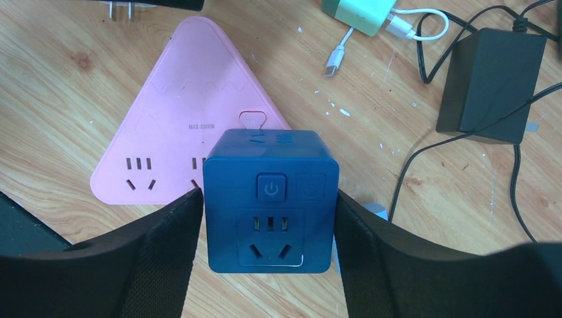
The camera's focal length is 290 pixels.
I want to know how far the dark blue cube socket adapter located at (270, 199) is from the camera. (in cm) 12.3
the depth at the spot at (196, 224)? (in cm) 13.3
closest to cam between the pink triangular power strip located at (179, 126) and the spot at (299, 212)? spot at (299, 212)
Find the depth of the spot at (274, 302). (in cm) 22.5
